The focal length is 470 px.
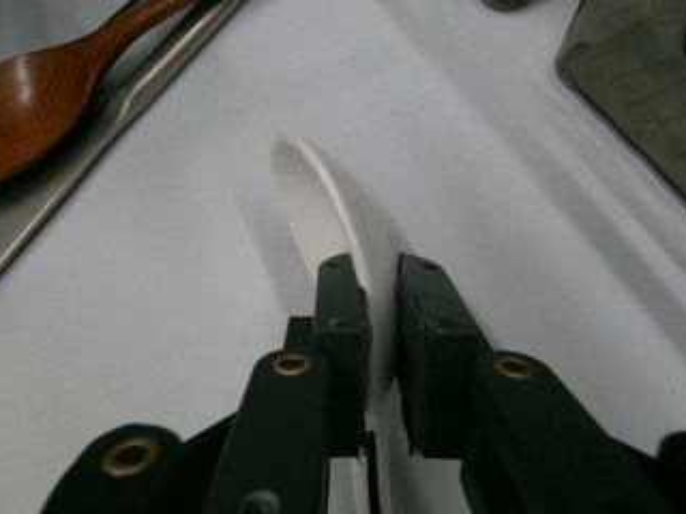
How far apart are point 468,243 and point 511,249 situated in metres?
0.011

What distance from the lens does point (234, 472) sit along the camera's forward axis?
0.047 m

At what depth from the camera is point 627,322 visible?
0.382 feet

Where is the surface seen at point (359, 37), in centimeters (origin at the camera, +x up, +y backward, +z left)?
(7.8, -16.5, -0.6)

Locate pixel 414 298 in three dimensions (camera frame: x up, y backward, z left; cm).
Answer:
(-0.7, -8.2, -1.2)

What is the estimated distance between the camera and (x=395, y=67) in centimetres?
15.8

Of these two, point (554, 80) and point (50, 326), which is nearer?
point (50, 326)

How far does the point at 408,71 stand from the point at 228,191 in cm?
7.3

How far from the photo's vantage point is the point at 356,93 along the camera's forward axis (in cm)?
15.4

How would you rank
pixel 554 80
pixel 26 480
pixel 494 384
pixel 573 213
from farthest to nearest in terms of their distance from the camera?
pixel 554 80 → pixel 573 213 → pixel 26 480 → pixel 494 384

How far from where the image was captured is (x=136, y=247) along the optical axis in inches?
5.22

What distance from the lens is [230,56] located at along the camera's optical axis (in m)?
0.164

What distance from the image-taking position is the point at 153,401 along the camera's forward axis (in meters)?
0.114

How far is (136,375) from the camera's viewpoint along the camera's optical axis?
0.383ft

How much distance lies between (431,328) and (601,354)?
0.066 meters

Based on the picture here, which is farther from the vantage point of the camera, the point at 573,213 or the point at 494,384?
the point at 573,213

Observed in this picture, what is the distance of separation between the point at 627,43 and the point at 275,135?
0.100 metres
